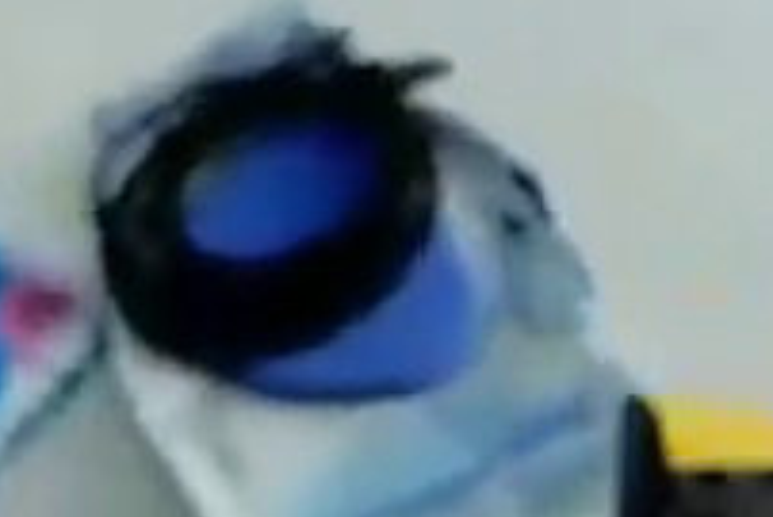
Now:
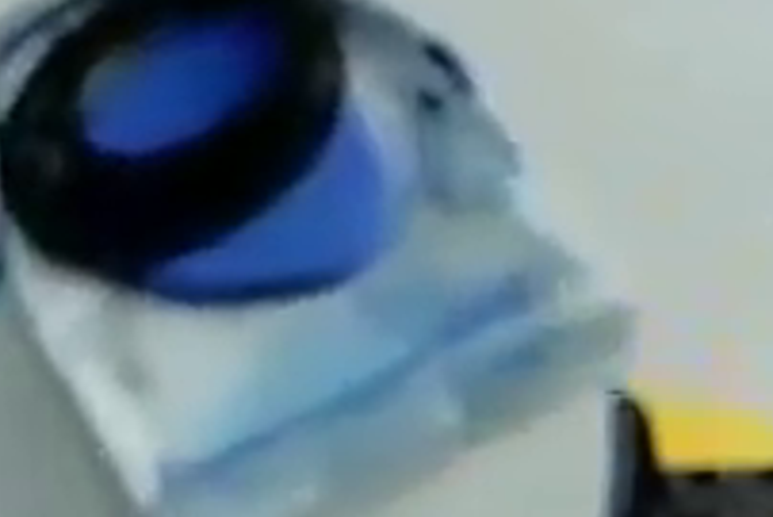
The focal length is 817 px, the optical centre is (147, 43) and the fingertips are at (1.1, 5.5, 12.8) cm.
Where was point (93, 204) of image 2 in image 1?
[192, 300]
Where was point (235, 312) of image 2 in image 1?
[324, 411]
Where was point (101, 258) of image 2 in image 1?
[200, 352]
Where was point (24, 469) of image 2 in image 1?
out of view
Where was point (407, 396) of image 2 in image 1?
[478, 499]
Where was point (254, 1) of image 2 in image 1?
[352, 116]
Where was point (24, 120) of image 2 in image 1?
[127, 213]
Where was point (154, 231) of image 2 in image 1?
[252, 331]
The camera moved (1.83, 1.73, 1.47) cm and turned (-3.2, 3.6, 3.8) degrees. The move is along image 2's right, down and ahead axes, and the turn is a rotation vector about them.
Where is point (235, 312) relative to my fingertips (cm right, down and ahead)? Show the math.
Same point in image 1: (324, 411)
Lens distortion: too large to triangulate
Depth by eye ≈ 18.1 cm
Right of the camera ≈ 2.0 cm
Down from the camera ≈ 6.2 cm
Offset = (right, down, depth) - fingertips = (2.0, 6.2, 18.1) - (1.1, 5.5, 12.8) = (0.9, 0.7, 5.3) cm
If I closed now, would that point be between the fingertips? no
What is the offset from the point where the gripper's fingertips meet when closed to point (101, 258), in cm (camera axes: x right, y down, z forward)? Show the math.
Same point in image 1: (200, 352)
Lens distortion: too large to triangulate
Depth by eye ≈ 19.9 cm
Right of the camera ≈ -1.1 cm
Down from the camera ≈ 5.4 cm
Offset = (right, down, depth) - fingertips = (-1.1, 5.4, 19.9) - (1.1, 5.5, 12.8) = (-2.2, -0.1, 7.1) cm
If I closed now, would that point be between the fingertips? no
